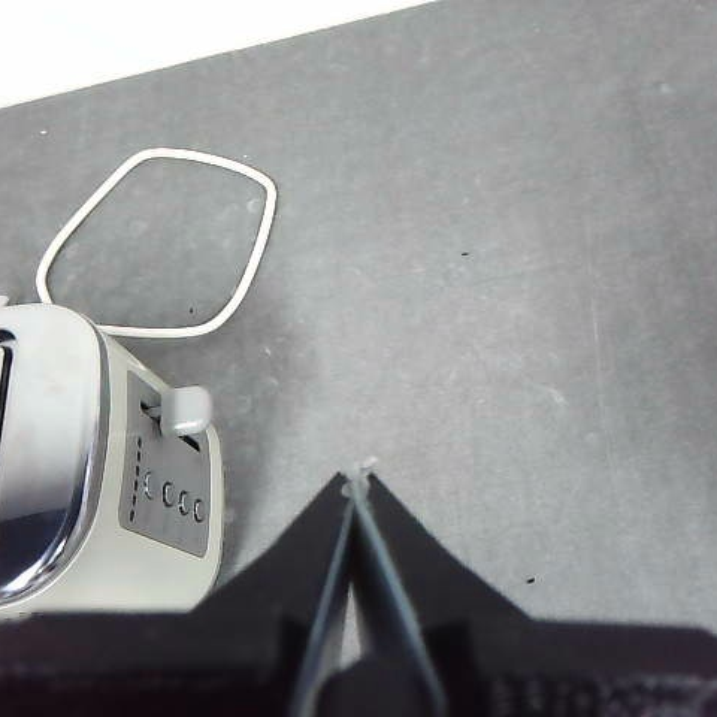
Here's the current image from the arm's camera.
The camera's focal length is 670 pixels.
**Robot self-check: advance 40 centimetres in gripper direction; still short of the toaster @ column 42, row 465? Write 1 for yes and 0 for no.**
0

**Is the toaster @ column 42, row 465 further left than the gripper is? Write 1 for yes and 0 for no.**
1

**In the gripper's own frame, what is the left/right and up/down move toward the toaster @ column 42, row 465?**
14.7 centimetres left, 8.5 centimetres down

